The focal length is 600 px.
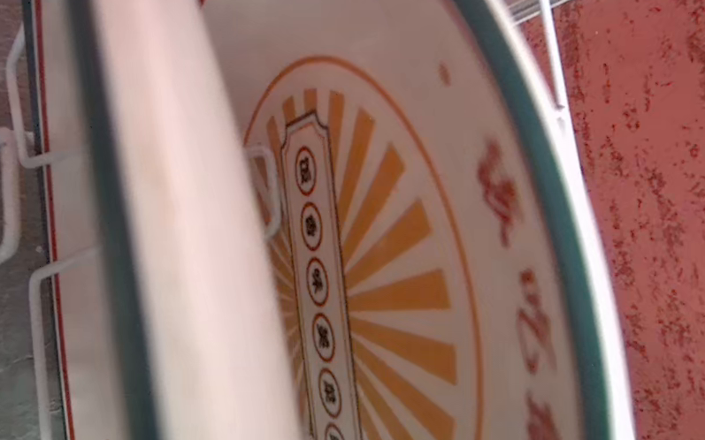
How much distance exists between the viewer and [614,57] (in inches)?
19.12

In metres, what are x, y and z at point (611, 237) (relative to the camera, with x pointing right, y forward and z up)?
(0.184, 0.474, -0.012)

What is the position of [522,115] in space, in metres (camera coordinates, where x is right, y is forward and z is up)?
(0.019, 0.073, 0.011)

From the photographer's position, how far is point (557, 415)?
7.8 cm

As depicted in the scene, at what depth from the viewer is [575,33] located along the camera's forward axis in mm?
504

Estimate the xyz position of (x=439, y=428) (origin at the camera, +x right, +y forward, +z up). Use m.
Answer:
(0.016, 0.121, -0.039)

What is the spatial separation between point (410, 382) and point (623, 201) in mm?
388

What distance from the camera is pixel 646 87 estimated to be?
0.47 m

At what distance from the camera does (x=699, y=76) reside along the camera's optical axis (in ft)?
1.48

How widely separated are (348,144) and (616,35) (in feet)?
1.36

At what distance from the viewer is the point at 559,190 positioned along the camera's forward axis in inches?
2.78

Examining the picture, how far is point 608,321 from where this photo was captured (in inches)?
2.69

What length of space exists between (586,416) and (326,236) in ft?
0.30

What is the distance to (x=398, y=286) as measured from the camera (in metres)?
0.13

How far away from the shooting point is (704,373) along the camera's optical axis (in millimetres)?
431
